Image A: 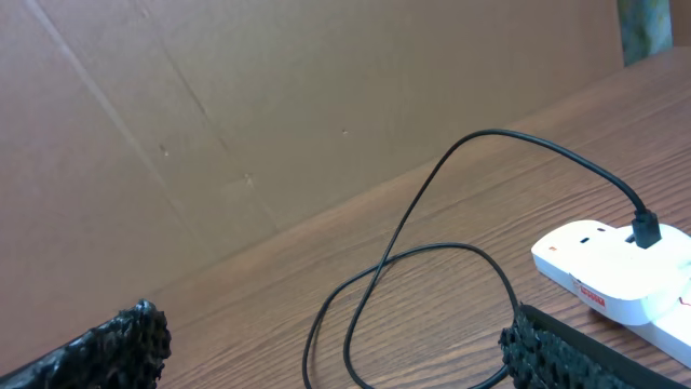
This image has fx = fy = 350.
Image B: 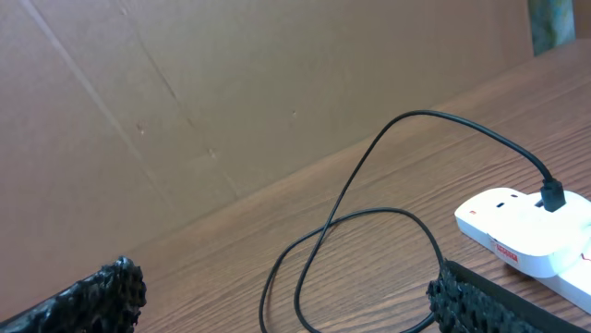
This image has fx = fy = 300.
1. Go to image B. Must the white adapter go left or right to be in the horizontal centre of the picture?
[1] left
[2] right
1
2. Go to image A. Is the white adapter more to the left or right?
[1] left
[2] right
2
